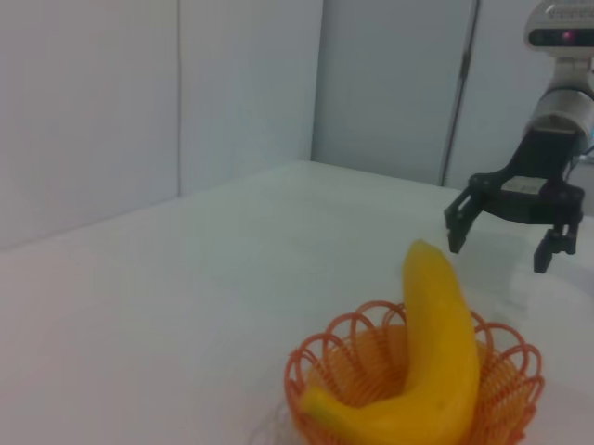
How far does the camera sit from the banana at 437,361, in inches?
13.2 in
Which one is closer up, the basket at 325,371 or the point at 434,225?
The basket at 325,371
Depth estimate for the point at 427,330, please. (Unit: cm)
36.1 cm
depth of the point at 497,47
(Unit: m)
0.905 m
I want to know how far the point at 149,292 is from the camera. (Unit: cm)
51.3 cm
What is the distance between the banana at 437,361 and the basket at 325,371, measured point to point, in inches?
2.9 in
